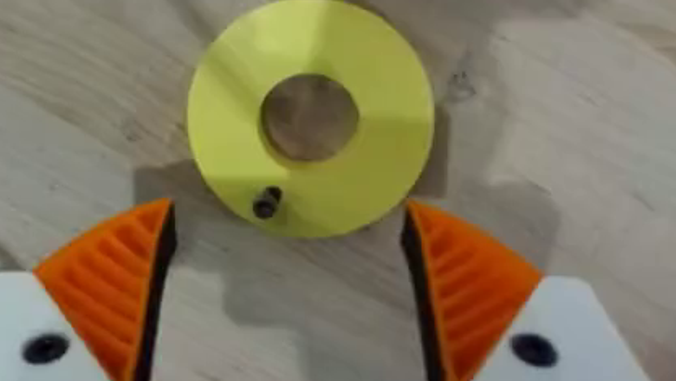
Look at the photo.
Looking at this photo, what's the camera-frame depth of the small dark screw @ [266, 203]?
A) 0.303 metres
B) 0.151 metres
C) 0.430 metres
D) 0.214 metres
D
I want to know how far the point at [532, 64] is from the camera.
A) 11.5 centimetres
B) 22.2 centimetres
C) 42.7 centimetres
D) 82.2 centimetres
B
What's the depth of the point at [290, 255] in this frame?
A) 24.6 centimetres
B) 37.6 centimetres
A
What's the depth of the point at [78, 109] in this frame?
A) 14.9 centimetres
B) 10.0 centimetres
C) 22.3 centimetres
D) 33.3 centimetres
C
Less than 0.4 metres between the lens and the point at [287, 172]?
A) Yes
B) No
A
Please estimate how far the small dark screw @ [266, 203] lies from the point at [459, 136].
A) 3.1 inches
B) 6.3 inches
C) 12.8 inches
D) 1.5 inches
A
